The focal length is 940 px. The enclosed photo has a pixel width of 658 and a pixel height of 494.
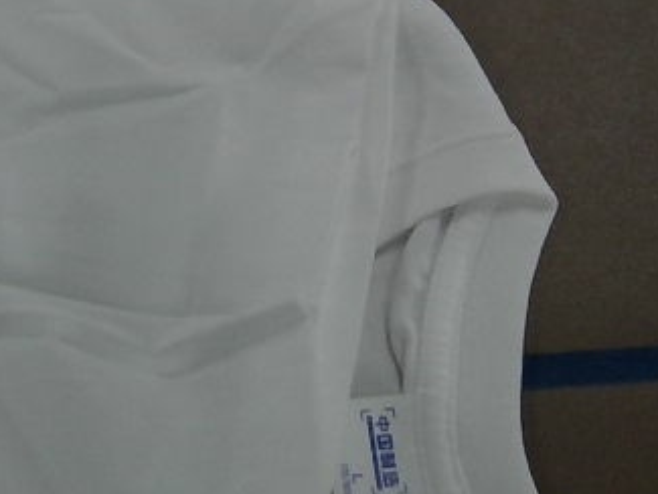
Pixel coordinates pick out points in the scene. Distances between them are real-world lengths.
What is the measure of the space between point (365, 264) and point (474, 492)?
7.0 cm

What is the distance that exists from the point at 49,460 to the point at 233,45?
15.0cm

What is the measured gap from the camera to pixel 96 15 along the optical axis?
0.330m

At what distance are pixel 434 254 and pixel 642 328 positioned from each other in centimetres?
6.0

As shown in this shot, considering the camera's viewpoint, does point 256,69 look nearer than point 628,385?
No

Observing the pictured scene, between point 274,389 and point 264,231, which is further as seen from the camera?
point 264,231

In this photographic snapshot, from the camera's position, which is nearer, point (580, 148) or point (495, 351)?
point (495, 351)

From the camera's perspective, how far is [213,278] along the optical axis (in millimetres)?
279

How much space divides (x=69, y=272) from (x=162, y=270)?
3.0cm

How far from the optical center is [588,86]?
0.299 m

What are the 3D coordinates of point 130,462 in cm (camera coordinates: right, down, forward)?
(-5.4, 5.8, 25.2)

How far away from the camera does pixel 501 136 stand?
0.289 m

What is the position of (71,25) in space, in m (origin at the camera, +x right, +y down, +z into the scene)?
(-0.092, -0.079, 0.329)

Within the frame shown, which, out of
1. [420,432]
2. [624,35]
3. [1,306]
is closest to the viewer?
[420,432]

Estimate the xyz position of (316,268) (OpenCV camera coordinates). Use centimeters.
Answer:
(-0.4, 0.6, 27.5)

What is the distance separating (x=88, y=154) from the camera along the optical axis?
1.007ft

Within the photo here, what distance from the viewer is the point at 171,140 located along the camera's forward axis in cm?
30.6

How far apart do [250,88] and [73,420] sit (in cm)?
12.2

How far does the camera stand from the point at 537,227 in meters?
0.276

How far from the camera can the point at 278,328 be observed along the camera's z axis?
26.6 cm

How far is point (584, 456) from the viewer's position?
0.820 ft

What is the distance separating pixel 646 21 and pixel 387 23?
3.30 inches

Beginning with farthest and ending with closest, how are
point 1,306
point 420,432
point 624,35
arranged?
point 624,35 → point 1,306 → point 420,432
